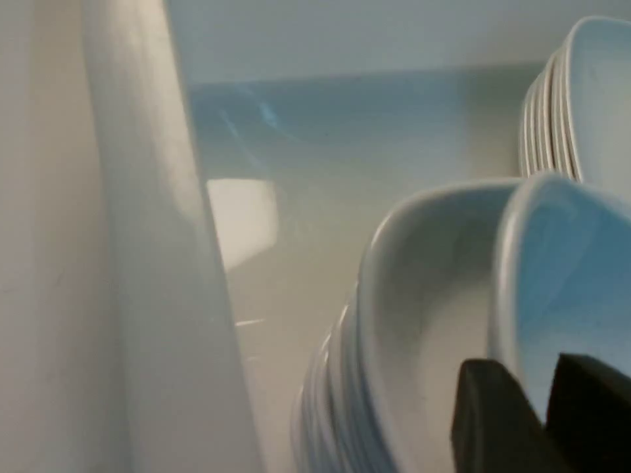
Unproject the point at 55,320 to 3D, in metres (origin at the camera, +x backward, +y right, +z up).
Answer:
(-0.297, -0.130, -0.042)

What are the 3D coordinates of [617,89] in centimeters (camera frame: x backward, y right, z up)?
(-34.6, 17.3, 8.4)

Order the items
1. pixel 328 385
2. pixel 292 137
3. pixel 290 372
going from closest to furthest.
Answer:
pixel 328 385 < pixel 290 372 < pixel 292 137

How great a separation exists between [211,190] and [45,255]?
0.311 feet

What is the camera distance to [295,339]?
1.015 feet

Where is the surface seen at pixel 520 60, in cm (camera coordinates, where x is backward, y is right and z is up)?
(-43.9, 14.9, 12.8)

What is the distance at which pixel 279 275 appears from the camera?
12.82 inches

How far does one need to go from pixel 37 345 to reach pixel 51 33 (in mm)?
206

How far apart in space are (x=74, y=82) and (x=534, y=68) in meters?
0.316

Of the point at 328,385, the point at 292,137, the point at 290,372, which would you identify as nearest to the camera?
the point at 328,385

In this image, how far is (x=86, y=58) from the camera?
34.4cm

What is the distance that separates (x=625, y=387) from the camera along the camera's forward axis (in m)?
0.093

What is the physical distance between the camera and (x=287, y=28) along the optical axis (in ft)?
1.330

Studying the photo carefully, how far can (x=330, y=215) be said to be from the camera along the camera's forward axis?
13.78 inches

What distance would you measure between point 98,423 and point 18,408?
0.037 metres

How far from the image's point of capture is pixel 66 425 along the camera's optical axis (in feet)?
0.901

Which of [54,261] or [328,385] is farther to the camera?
[54,261]

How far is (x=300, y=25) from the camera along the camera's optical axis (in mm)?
407

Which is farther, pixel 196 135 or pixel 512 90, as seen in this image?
pixel 512 90

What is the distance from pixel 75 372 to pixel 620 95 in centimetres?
33.0

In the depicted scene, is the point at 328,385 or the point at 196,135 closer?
the point at 328,385

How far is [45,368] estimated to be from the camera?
11.23 inches

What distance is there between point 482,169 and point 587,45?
9.2 cm
